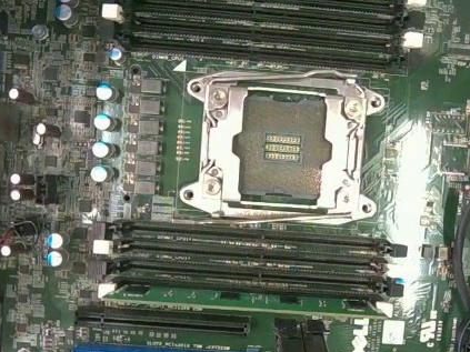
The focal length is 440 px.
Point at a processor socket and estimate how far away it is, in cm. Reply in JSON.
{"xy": [281, 133], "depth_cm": 22.8}
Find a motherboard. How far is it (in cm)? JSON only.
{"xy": [247, 150], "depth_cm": 22.7}
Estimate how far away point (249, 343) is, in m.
0.236
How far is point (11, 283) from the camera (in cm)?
23.1
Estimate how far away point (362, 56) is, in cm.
22.7
